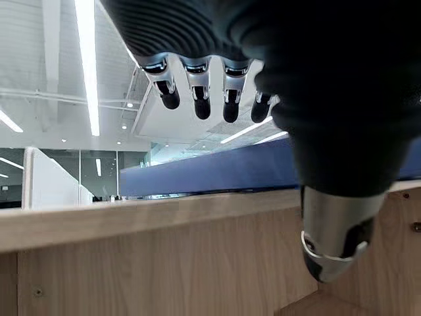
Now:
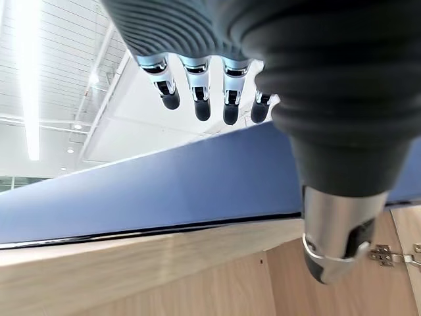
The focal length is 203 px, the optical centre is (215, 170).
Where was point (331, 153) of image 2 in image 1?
on the gripper
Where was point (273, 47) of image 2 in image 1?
on the gripper
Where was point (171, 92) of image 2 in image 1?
on the gripper
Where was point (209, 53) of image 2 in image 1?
on the gripper
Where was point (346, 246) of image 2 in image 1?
on the gripper
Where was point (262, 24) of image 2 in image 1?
on the gripper
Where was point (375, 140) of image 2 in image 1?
on the gripper
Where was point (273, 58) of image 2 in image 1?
on the gripper
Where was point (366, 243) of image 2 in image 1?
on the gripper
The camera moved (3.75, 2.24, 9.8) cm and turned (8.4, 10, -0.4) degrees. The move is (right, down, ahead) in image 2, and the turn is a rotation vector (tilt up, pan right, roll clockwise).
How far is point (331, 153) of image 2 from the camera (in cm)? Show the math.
Match in image 1: it moves with the camera, so can't triangulate
Depth: about 5.5 cm
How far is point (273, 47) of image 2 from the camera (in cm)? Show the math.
Match in image 1: it moves with the camera, so can't triangulate
Depth: about 5.3 cm
